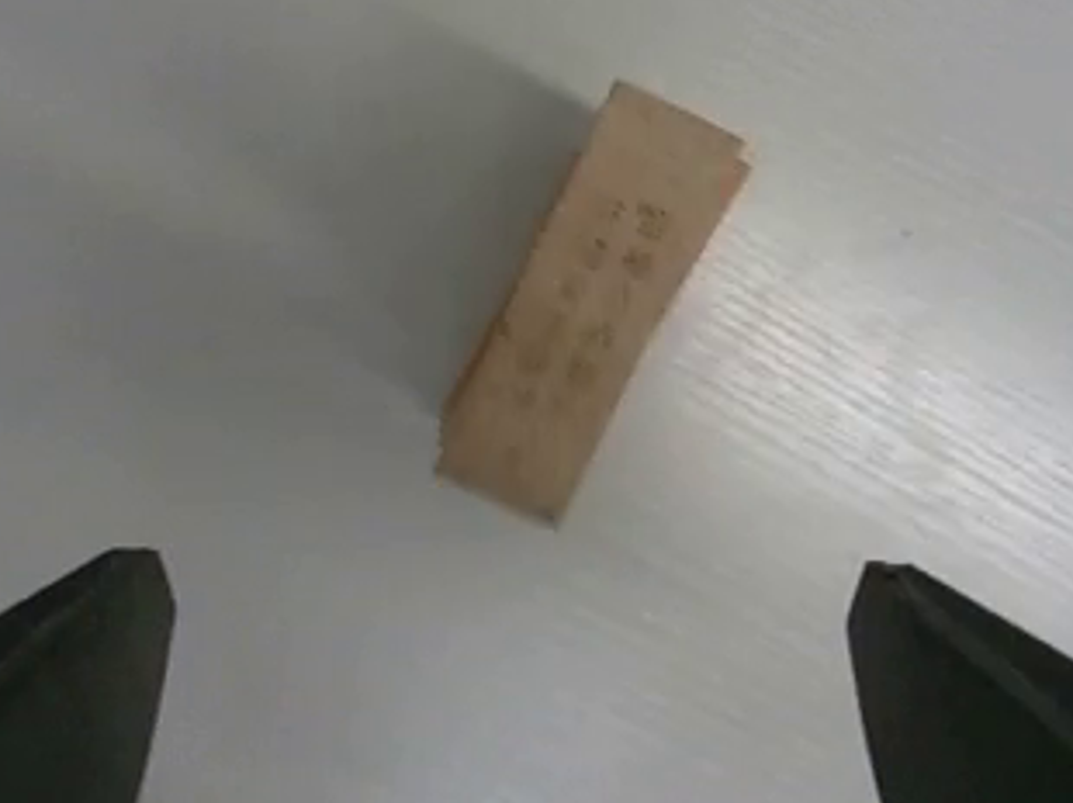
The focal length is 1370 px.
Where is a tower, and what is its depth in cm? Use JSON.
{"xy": [593, 295], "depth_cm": 26.9}
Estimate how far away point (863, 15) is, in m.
0.33
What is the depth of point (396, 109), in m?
0.33
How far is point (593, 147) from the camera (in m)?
0.27
